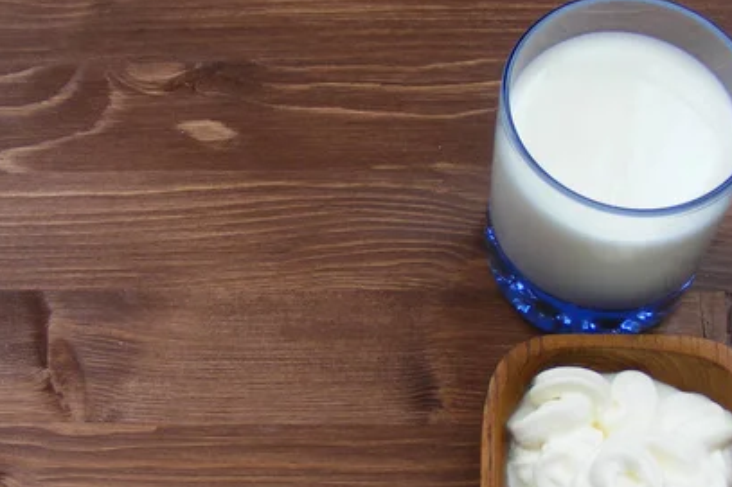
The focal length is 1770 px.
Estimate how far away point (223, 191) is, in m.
0.653
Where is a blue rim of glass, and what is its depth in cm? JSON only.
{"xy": [678, 11], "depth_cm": 56.9}
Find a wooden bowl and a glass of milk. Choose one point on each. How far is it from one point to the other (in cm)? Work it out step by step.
Wooden bowl: pixel (671, 371), depth ≈ 57.8 cm
Glass of milk: pixel (614, 160), depth ≈ 56.0 cm
Gap across the image ≈ 7.1 cm
Depth gap = 57.8 − 56.0 = 1.8 cm
Total distance = √(gap across the image² + depth gap²) = √(7.1² + 1.8²) = 7.3 cm
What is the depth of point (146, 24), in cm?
68.2
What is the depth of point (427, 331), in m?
0.628
